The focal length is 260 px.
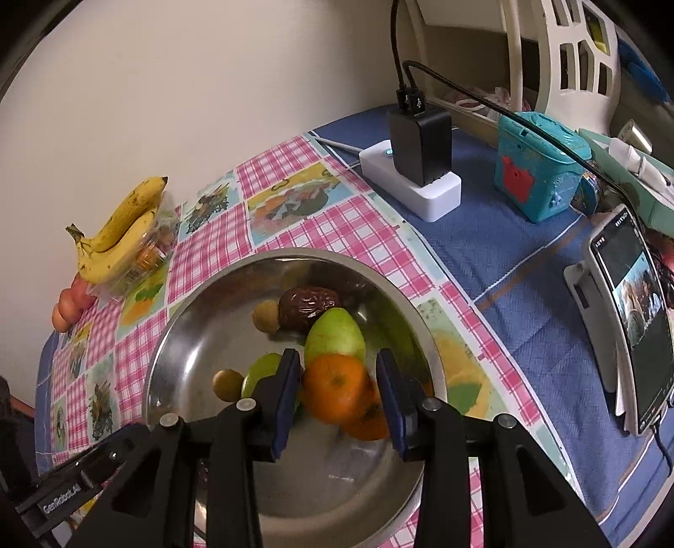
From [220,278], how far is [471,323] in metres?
0.203

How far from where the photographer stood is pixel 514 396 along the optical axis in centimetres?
12.8

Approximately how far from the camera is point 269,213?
27.9 centimetres

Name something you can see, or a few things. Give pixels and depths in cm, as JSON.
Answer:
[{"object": "orange", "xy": [334, 388], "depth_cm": 10.9}, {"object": "green fruit", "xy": [334, 332], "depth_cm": 14.9}]

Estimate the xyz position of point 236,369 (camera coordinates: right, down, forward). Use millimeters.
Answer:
(-83, 67, 196)

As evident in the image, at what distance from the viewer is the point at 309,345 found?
15.3 cm

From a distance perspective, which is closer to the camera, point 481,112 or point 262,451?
point 262,451

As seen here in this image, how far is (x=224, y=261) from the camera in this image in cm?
25.6

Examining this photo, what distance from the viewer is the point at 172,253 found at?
321mm

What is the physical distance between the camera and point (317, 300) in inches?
7.07

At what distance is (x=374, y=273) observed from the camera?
0.168 meters

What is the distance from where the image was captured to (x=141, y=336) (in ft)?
0.801

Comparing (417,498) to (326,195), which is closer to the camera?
(417,498)

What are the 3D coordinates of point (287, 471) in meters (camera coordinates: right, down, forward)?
(-0.034, 0.126, 0.145)

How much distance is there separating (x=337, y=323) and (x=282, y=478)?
11.9cm

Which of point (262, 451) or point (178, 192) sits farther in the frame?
point (178, 192)

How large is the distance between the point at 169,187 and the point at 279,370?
0.444 m

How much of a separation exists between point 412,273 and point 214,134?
1.279 feet
